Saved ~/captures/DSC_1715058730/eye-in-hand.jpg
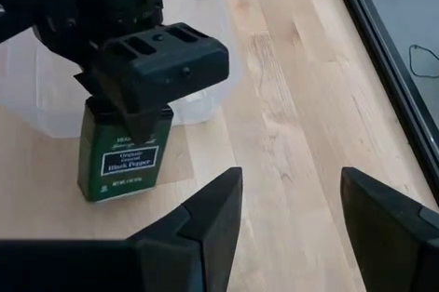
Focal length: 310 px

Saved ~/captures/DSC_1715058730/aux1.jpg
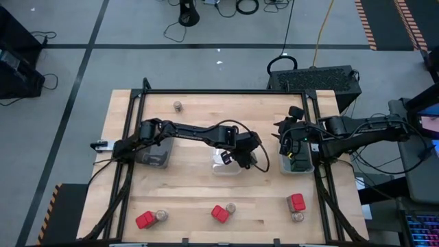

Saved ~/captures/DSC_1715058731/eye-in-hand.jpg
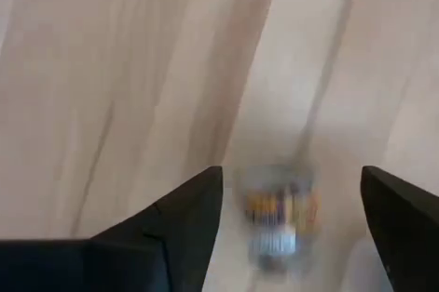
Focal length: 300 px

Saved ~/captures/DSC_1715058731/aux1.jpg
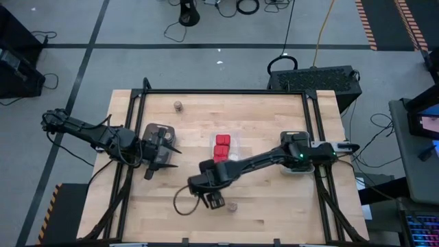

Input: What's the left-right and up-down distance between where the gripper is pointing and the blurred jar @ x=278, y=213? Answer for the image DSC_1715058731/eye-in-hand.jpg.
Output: left by 0.0 cm, down by 6.0 cm
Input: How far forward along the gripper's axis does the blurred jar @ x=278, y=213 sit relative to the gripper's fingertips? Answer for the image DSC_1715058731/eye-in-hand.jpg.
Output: about 5.9 cm
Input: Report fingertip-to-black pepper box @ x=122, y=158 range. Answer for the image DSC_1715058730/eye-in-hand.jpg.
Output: about 17.1 cm
